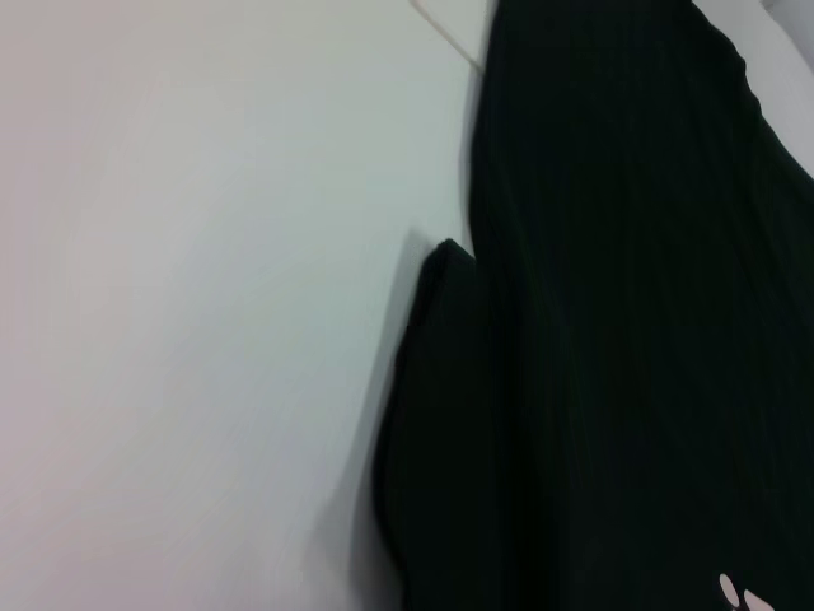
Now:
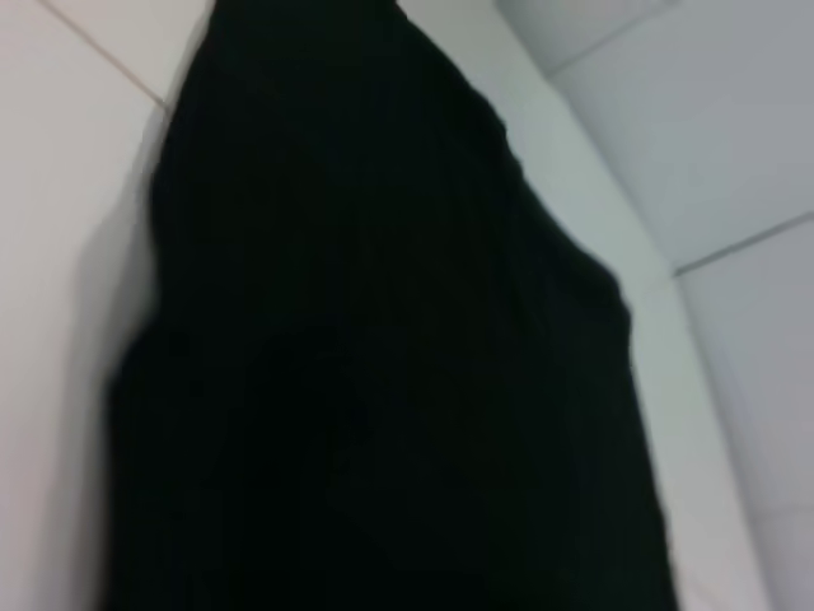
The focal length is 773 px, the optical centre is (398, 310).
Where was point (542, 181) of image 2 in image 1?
[776, 116]
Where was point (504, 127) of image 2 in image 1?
[742, 64]
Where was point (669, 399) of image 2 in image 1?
out of view
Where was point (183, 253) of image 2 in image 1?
[505, 200]
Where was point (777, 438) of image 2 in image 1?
out of view
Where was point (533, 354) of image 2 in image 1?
[784, 294]
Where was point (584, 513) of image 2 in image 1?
out of view
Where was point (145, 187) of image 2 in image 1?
[471, 142]
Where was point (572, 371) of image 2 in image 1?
out of view
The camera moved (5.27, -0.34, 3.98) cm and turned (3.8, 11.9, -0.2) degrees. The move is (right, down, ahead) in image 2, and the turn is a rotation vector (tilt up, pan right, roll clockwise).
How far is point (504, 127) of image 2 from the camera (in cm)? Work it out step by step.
In image 1: (742, 64)
Lens distortion: small
Without the rotation = (742, 64) rotated by (-3.8, -11.9, 0.2) degrees = (560, 134)
Disparity in x = 560 - 504 = 56 px
Pixels from centre = 560 - 398 = 162 px
Depth = (focal length * move right - pixels from centre * move ahead) / disparity = (773 * 5.27 - 162 * 3.98) / 56 = (4073.71 - 644.76) / 56 = 3428.95 / 56 = 61.2 cm
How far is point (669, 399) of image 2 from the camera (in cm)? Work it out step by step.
In image 1: out of view, so can't triangulate
Estimated depth ≈ 81.7 cm
